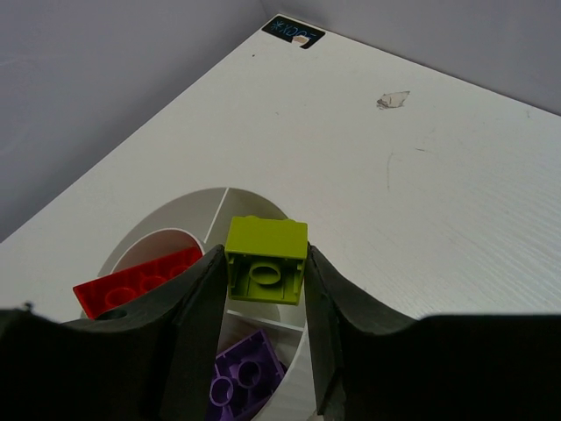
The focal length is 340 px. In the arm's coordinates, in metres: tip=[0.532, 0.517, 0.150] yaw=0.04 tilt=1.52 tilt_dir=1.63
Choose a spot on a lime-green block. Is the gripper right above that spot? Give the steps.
Lime-green block: at (266, 260)
Going straight down, the gripper lands at: (266, 253)
Gap right in the picture ≈ 0.005 m
Gap up in the picture ≈ -0.010 m
Picture right, in the arm's axes = (cos(yaw), sin(yaw)) = (cos(0.04), sin(0.04)) = (0.999, 0.040)
Picture up, in the arm's axes = (-sin(yaw), cos(yaw)) = (-0.040, 0.999)
Move = gap right · picture right + gap up · picture up = 0.005 · (0.999, 0.040) + (-0.010) · (-0.040, 0.999) = (0.005, -0.010) m
Target = tip + move = (0.532, 0.517) + (0.005, -0.010) = (0.537, 0.507) m
Length of the move = √(0.005² + (-0.010)²) = 0.011 m
Lined up (within 0.02 m)? 0.011 < 0.02, so yes
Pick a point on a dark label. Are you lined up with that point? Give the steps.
Dark label: at (294, 32)
Going straight down, the gripper lands at: (266, 253)
Gap right in the picture ≈ -0.012 m (measured parallel to the ground, though from here the point appears right of the landing spot)
Gap up in the picture ≈ 0.394 m
Picture right, in the arm's axes = (cos(yaw), sin(yaw)) = (cos(0.04), sin(0.04)) = (0.999, 0.040)
Picture up, in the arm's axes = (-sin(yaw), cos(yaw)) = (-0.040, 0.999)
Move = gap right · picture right + gap up · picture up = -0.012 · (0.999, 0.040) + 0.394 · (-0.040, 0.999) = (-0.028, 0.393) m
Target = tip + move = (0.532, 0.517) + (-0.028, 0.393) = (0.504, 0.910) m
Length of the move = √((-0.028)² + 0.393²) = 0.394 m
Lined up (within 0.02 m)? 0.394 ≥ 0.02, so no
